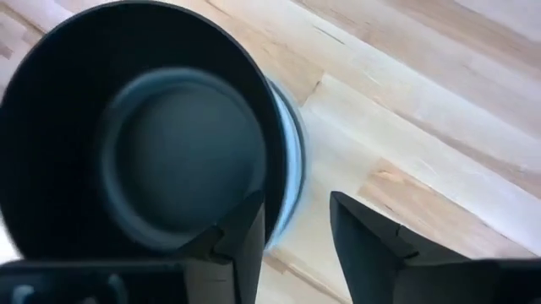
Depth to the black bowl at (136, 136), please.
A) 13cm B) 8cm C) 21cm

C

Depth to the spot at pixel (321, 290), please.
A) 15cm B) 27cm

B

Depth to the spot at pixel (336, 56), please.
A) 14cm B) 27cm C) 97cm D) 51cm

B

